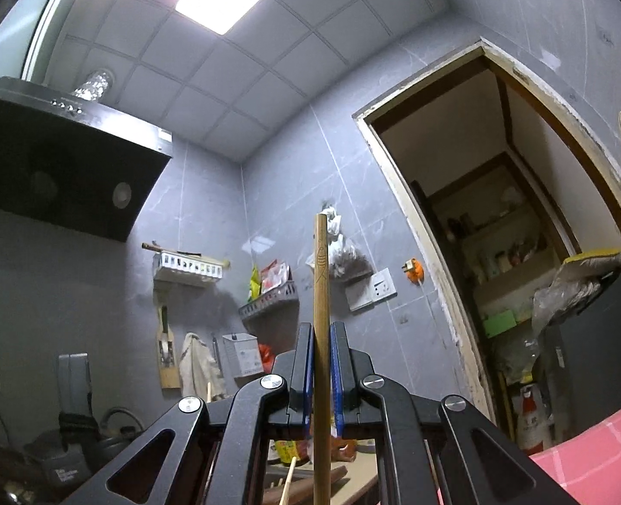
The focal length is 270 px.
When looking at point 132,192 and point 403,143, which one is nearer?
point 132,192

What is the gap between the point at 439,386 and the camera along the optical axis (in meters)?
0.623

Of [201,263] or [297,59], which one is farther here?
[297,59]

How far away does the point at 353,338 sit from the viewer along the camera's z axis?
2.753 ft

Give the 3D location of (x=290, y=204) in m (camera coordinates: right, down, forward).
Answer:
(-0.093, -0.216, 1.187)

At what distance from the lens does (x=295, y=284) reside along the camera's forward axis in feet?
3.473

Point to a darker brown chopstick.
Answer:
(321, 275)

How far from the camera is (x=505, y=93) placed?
1.022 m

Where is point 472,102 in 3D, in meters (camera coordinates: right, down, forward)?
(1.054, -1.001, 1.299)

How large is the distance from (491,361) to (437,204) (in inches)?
52.60

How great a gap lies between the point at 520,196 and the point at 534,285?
68.6cm

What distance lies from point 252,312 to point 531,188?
2048 millimetres

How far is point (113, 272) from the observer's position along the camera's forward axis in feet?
2.371

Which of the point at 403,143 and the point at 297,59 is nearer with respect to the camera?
the point at 297,59

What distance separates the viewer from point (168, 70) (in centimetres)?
89.1

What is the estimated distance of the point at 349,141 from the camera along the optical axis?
1.048m

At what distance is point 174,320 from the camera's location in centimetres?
83.1

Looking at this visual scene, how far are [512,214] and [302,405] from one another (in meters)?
2.154
